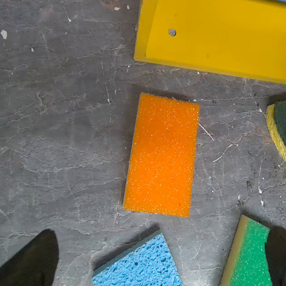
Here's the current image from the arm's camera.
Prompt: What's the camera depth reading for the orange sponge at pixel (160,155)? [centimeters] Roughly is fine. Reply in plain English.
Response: Measured from the camera, the orange sponge at pixel (160,155) is 24 cm away.

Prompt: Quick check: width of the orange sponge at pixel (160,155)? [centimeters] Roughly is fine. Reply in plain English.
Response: The width across the orange sponge at pixel (160,155) works out to 7 cm.

